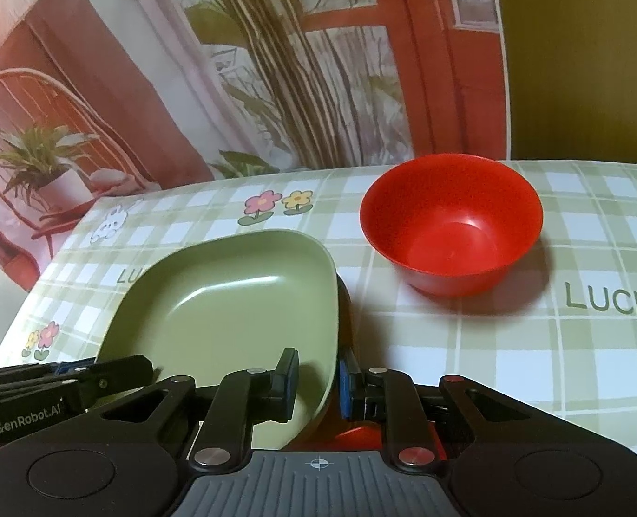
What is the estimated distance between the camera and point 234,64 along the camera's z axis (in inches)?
12.92

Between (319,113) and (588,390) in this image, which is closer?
(588,390)

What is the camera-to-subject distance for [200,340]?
18.7cm

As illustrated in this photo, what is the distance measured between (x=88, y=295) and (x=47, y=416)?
11.38 inches

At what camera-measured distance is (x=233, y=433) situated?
62 mm

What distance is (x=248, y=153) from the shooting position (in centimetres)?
44.3

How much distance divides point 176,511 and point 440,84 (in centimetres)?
35.6

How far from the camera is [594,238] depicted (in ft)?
0.677

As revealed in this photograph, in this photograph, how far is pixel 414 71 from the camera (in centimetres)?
29.0

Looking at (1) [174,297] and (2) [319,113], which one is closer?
(1) [174,297]

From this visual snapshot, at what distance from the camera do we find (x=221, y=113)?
1.274 ft

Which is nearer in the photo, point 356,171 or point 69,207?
point 356,171

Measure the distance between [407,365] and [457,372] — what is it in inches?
1.22

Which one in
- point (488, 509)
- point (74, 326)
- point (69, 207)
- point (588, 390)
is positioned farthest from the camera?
point (69, 207)

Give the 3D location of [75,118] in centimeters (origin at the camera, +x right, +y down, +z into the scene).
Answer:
(-36.3, -21.6, 39.5)

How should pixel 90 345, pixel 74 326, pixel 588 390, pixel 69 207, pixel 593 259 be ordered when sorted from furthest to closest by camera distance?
pixel 69 207 → pixel 74 326 → pixel 90 345 → pixel 593 259 → pixel 588 390

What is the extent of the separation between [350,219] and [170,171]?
0.338 metres

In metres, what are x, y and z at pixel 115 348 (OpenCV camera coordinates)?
(-0.118, 0.051, 0.172)

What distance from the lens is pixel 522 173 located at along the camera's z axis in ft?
0.921

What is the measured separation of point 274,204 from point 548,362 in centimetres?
28.0

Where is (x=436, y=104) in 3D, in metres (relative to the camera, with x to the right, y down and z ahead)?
(0.118, -0.156, 0.311)

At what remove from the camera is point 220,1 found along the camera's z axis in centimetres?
26.5
